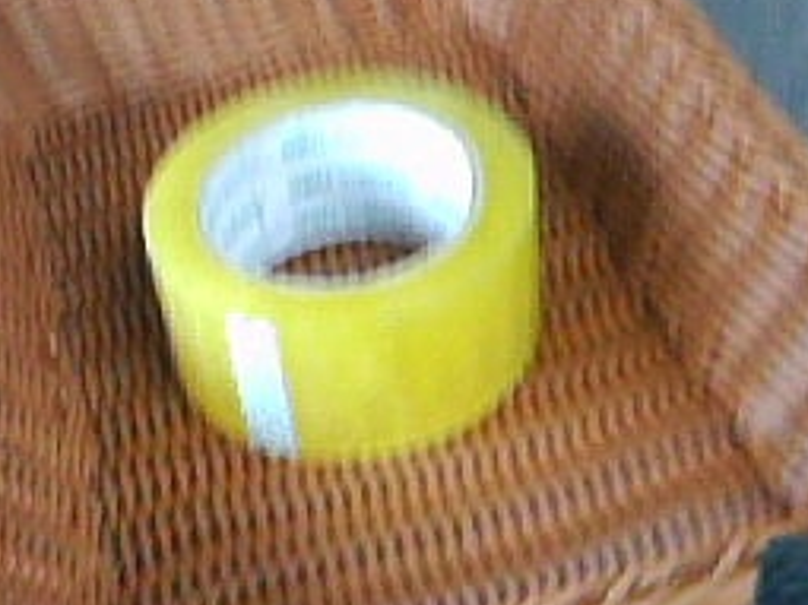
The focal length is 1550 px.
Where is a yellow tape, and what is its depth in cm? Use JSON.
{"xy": [315, 365], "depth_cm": 39.7}
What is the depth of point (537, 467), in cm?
40.7
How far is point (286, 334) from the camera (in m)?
0.39
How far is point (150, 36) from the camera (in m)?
0.56
